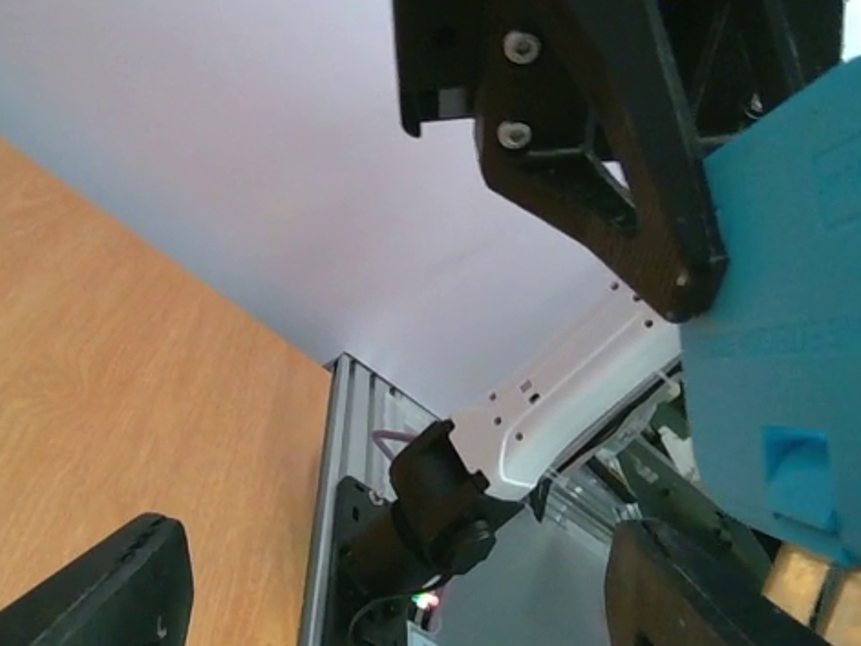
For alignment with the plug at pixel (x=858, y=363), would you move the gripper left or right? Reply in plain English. The lateral correction needed for the plug at pixel (x=858, y=363) is to the right.
